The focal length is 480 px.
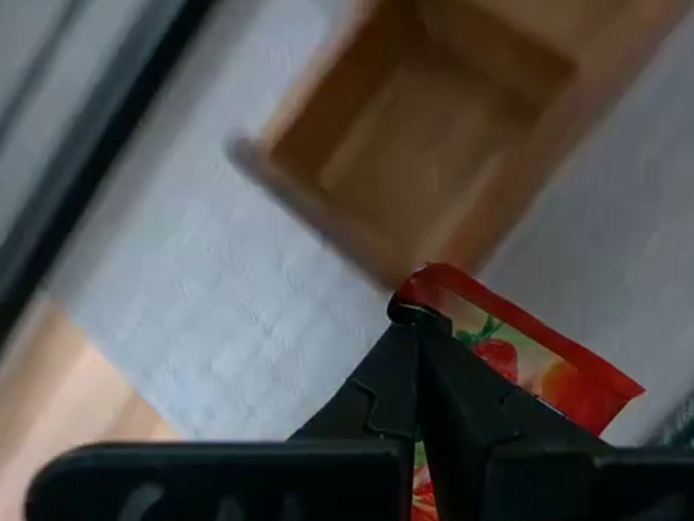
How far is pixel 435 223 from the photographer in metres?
0.18

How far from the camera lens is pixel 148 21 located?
0.725 feet

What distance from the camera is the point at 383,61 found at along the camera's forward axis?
7.42 inches

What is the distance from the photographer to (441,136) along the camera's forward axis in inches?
7.25

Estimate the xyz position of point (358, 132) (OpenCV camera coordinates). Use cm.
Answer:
(0.5, -5.3, 19.7)

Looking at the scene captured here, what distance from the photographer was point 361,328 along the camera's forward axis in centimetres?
18.9

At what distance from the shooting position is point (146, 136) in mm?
236

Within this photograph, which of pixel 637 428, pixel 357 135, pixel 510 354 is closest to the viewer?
pixel 510 354

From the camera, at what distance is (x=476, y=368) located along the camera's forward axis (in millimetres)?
80

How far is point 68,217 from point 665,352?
0.858ft

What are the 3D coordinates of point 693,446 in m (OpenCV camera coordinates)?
(0.112, 0.060, 0.145)

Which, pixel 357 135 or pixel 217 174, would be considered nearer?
pixel 357 135

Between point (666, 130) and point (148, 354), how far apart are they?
9.04 inches

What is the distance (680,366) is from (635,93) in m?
0.10

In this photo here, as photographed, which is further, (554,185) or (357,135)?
(357,135)

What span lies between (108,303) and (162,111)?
0.10 metres

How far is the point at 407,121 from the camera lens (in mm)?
190

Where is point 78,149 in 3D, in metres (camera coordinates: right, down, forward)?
(-0.124, -0.051, 0.230)

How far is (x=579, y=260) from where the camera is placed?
163 millimetres

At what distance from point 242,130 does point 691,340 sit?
194 mm

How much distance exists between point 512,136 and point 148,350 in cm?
18.3

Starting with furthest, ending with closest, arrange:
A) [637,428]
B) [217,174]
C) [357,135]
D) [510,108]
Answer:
1. [217,174]
2. [357,135]
3. [510,108]
4. [637,428]

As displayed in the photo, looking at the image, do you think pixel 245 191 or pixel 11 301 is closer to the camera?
pixel 245 191
